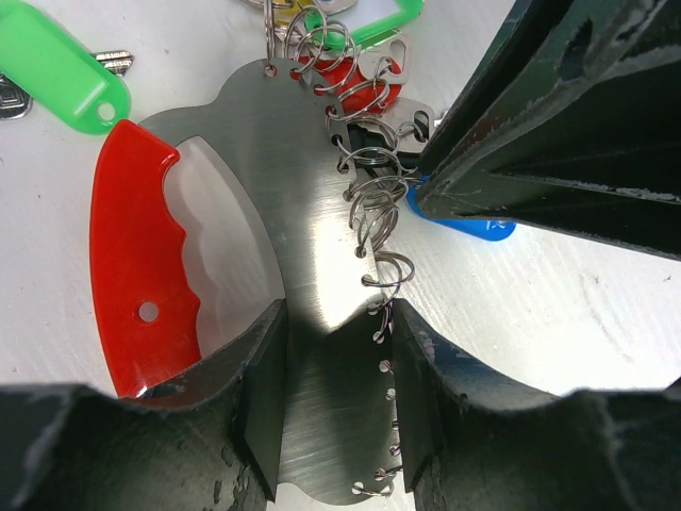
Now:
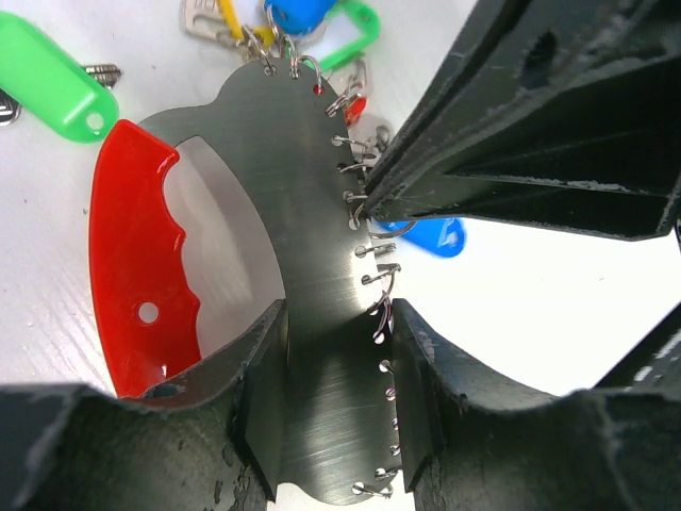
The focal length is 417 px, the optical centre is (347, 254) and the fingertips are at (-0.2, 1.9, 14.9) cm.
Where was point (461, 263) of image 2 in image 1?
[510, 249]
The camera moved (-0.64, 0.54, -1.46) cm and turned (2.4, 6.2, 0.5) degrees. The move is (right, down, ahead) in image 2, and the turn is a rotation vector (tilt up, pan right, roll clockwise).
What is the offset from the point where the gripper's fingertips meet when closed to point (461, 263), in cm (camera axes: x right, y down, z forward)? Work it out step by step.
In image 1: (510, 249)
Lens distortion: small
With the camera's turn undone = (510, 249) rotated by (-2.4, -6.2, -0.5) degrees = (460, 265)
Parallax in y = 265 − 263 = 2 px, too small to triangulate
Depth ≈ 19.1 cm
Right of the camera = (x − centre x) × depth / focal length = (461 − 347) × 19.1 / 417 = 5.2 cm
Down from the camera = (y − centre y) × depth / focal length = (263 − 254) × 19.1 / 417 = 0.4 cm
From the fingertips = (right, down, depth) − fingertips = (5.2, 0.4, 19.1) − (-0.2, 1.9, 14.9) = (5.4, -1.5, 4.2) cm
Between the fingers? no
